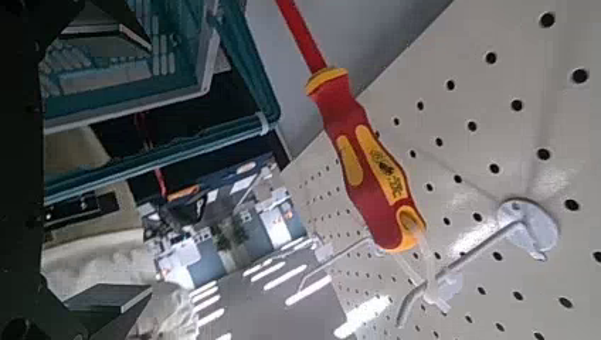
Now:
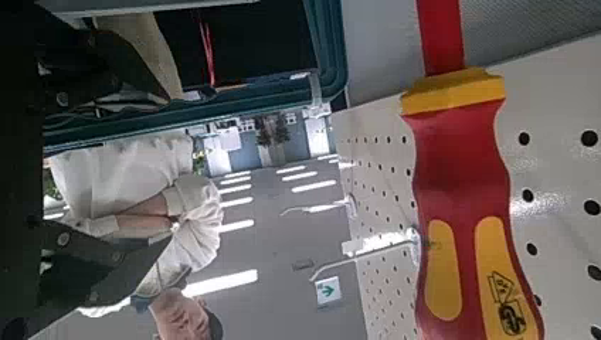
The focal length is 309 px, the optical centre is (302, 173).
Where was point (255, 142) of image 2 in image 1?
[215, 249]
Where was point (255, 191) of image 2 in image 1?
[226, 302]
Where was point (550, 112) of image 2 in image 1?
[400, 101]
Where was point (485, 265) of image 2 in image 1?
[367, 149]
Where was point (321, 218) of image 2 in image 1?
[300, 309]
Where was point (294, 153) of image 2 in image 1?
[256, 250]
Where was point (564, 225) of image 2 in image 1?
[435, 162]
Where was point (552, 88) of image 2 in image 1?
[395, 89]
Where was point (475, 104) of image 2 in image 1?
[334, 78]
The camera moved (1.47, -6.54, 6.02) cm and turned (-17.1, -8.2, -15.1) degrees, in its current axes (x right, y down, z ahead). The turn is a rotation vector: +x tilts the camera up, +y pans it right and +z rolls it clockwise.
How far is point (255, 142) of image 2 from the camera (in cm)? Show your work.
Match in image 1: (215, 249)
Lens distortion: small
With the camera's turn undone = (215, 249) rotated by (17.1, 8.2, 15.1) degrees = (258, 137)
Disparity in y = 137 − 142 = -5 px, too small to triangulate
Estimated depth ≈ 371.1 cm
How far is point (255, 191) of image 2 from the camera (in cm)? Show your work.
Match in image 1: (226, 302)
Lens distortion: small
With the camera's turn undone = (226, 302) rotated by (17.1, 8.2, 15.1) degrees = (258, 186)
Disparity in y = 186 − 191 = -5 px, too small to triangulate
Estimated depth ≈ 361.1 cm
